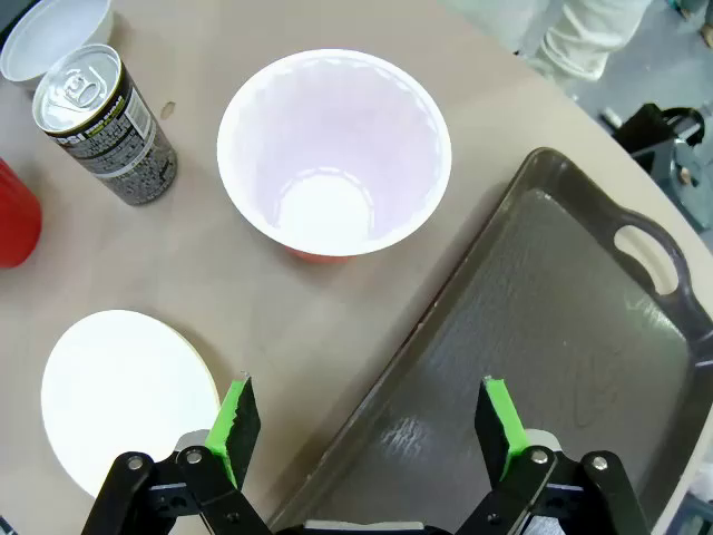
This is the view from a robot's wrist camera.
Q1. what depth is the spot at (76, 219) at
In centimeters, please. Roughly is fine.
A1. 24 centimeters

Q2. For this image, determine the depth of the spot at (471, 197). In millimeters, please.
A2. 275 millimeters

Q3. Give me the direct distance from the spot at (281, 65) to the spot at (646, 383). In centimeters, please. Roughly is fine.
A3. 35 centimeters

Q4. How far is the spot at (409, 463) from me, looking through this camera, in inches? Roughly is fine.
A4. 9 inches

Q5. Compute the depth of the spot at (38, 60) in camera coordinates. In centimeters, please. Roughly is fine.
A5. 24 centimeters

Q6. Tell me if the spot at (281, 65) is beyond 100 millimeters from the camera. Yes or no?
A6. yes

